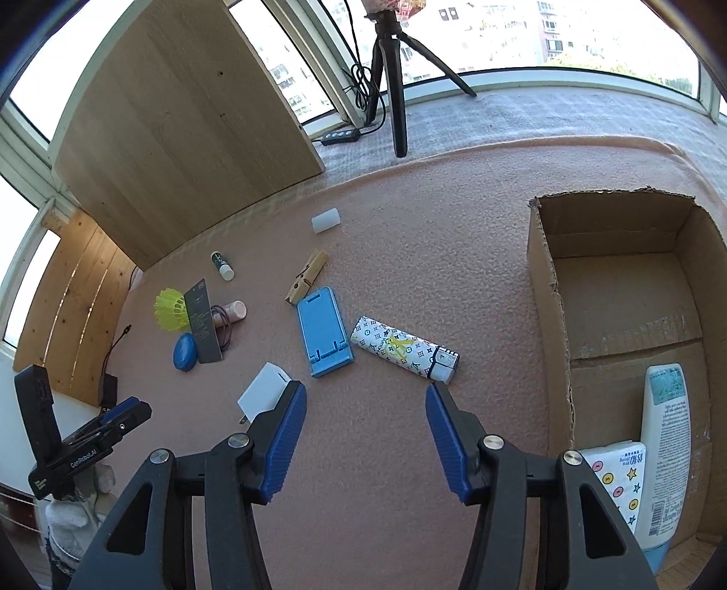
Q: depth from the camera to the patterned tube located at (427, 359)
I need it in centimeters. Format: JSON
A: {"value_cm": 18.1}
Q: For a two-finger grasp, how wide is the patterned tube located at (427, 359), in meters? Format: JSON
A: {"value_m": 0.023}
